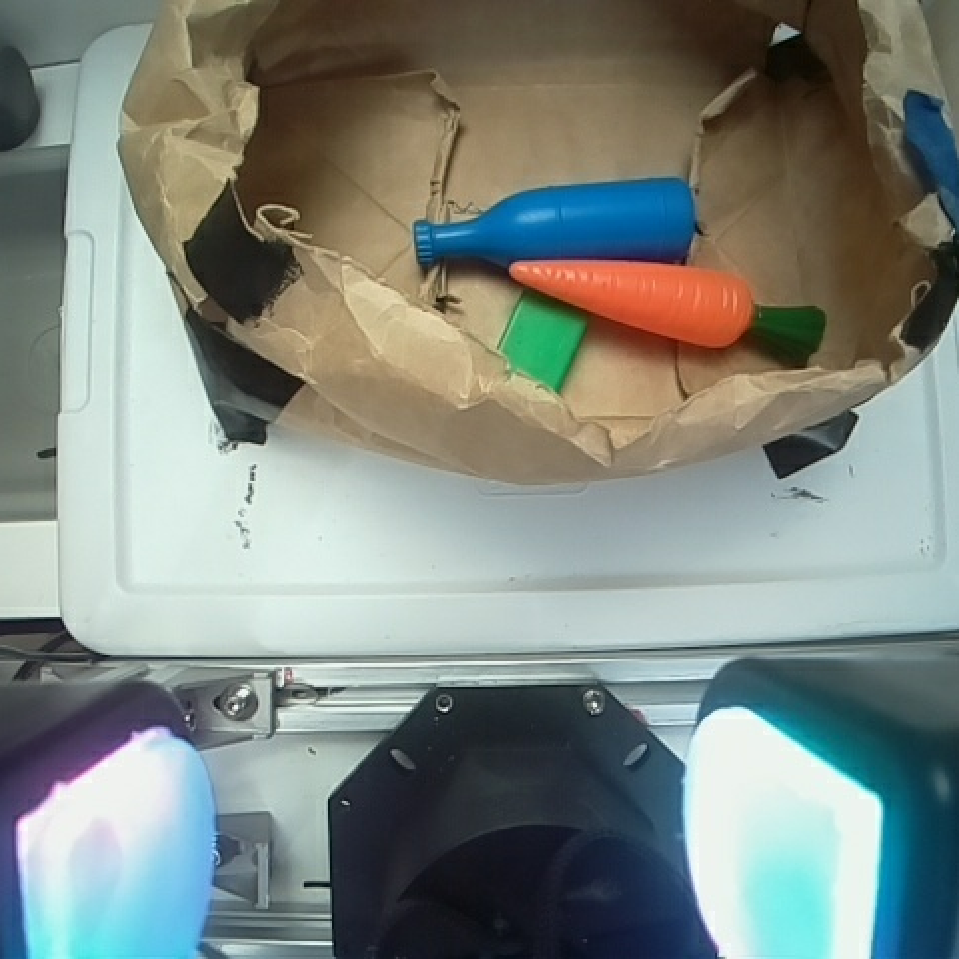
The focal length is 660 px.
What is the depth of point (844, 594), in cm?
27.4
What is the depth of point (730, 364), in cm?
27.3
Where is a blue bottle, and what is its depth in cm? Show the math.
Location: (630, 218)
Opposite edges: (414, 228), (693, 218)
Size in pixels = sqrt((693 - 414)^2 + (228 - 218)^2) = 279 px
Physical size: about 11.1 cm
Distance from the camera = focal length * physical size / size in pixels = 660 * 11.1 / 279 = 26.3 cm
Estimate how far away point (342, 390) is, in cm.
17.5
